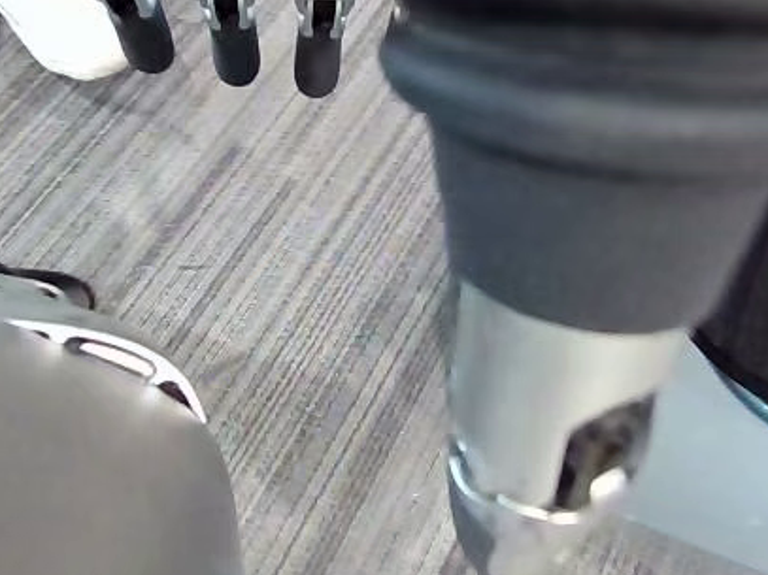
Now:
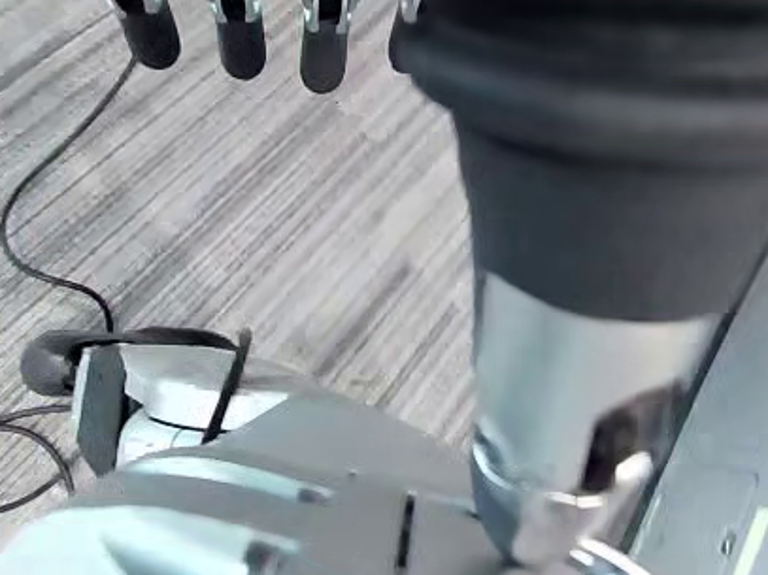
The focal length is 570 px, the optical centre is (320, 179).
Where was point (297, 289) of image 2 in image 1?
[114, 196]
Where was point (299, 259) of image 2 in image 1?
[114, 165]
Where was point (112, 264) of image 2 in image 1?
out of view
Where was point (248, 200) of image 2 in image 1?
[49, 110]
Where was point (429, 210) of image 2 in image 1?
[263, 98]
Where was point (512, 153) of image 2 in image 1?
on the gripper
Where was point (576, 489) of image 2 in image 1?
on the gripper
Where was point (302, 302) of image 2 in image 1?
[122, 209]
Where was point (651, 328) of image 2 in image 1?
on the gripper
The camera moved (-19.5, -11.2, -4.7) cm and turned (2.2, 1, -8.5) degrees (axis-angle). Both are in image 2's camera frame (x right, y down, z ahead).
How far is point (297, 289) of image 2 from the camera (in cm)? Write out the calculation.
Match in image 1: (114, 196)
Lens distortion: small
Without the rotation = (114, 196) rotated by (-2.2, -1, 8.5) degrees = (101, 186)
Shift in x = 101 − 297 = -196 px
Pixels from centre = 101 − 320 = -219 px
Depth = (focal length × move right − pixels from centre × move ahead) ÷ shift = (570 × (-19.5) − (-219) × (-4.7)) ÷ (-196) = (-11115 − 1029.3) ÷ (-196) = -12144.3 ÷ (-196) = 62.0 cm
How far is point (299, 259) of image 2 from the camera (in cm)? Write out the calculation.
Match in image 1: (114, 165)
Lens distortion: small
Without the rotation = (114, 165) rotated by (-2.2, -1, 8.5) degrees = (106, 156)
Shift in x = 106 − 299 = -193 px
Pixels from centre = 106 − 320 = -214 px
Depth = (focal length × move right − pixels from centre × move ahead) ÷ shift = (570 × (-19.5) − (-214) × (-4.7)) ÷ (-193) = (-11115 − 1005.8) ÷ (-193) = -12120.8 ÷ (-193) = 62.8 cm
